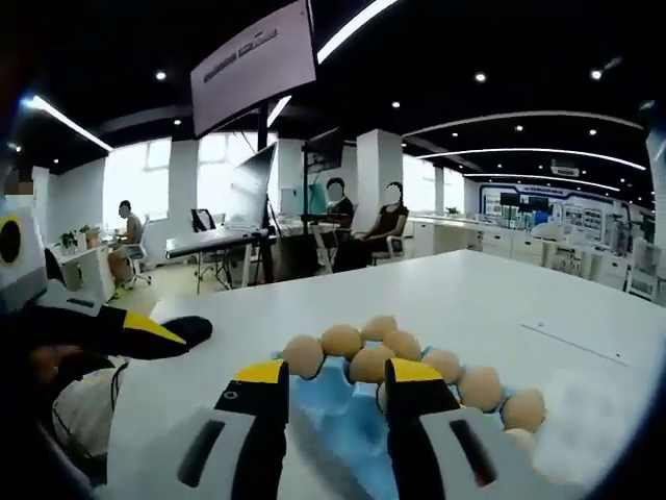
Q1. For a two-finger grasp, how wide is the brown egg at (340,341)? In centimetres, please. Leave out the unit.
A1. 4.1

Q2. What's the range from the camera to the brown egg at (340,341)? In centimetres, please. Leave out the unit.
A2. 20.6

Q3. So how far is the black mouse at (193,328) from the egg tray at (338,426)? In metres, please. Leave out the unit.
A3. 0.238

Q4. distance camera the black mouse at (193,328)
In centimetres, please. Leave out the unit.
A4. 24.9

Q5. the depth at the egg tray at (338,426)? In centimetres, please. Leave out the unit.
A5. 12.8

